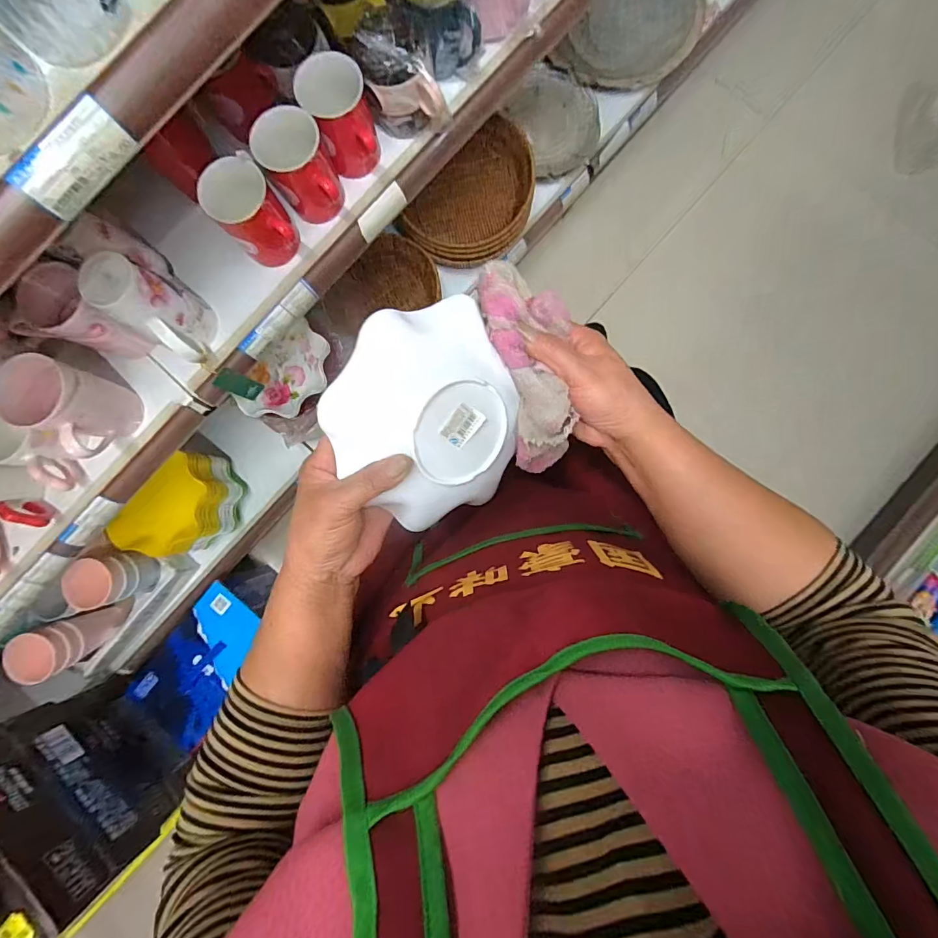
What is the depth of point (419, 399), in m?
0.32
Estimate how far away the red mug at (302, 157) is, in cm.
55.8
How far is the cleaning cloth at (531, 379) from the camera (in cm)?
35.1
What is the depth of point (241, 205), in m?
0.52
